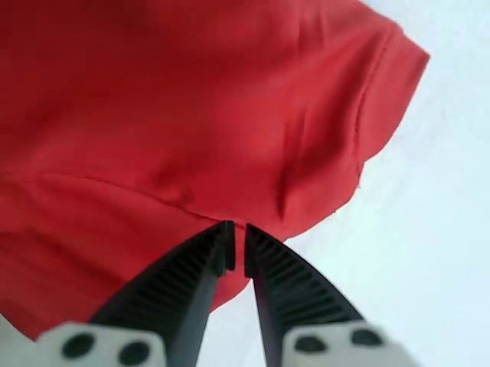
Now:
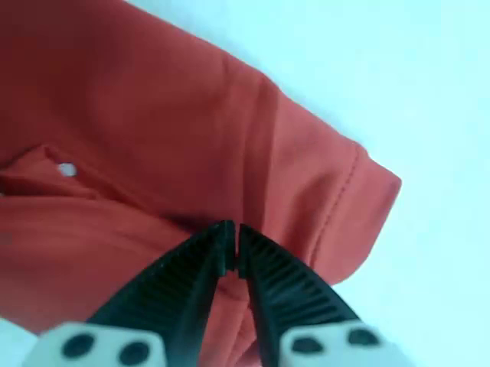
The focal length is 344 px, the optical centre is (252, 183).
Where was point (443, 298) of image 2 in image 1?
[448, 191]
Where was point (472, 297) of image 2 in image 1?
[474, 191]
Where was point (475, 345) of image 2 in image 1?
[478, 240]
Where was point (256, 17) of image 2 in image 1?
out of view
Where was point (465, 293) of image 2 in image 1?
[468, 187]
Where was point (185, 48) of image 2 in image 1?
out of view
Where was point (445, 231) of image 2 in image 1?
[449, 125]
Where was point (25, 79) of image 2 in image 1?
out of view
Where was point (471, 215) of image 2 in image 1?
[473, 110]
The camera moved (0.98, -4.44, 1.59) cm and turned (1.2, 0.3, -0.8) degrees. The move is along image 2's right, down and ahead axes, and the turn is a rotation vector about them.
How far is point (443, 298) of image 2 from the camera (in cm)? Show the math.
Match in image 1: (448, 191)
Lens distortion: small
Without the rotation = (448, 191) rotated by (-1.2, -0.3, 0.8) degrees = (446, 201)
Shift in y = 201 − 298 = -97 px
Pixels from centre = 201 − 183 = 18 px
Depth = (focal length × move down − pixels from centre × move ahead) / shift = (344 × (-4.44) − 18 × 1.59) / (-97) = (-1527.36 − 28.62) / (-97) = -1555.98 / (-97) = 16.0 cm
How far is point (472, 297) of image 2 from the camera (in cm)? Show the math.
Match in image 1: (474, 191)
Lens distortion: small
Without the rotation = (474, 191) rotated by (-1.2, -0.3, 0.8) degrees = (471, 201)
Shift in y = 201 − 297 = -96 px
Pixels from centre = 201 − 183 = 18 px
Depth = (focal length × move down − pixels from centre × move ahead) / shift = (344 × (-4.44) − 18 × 1.59) / (-96) = (-1527.36 − 28.62) / (-96) = -1555.98 / (-96) = 16.2 cm
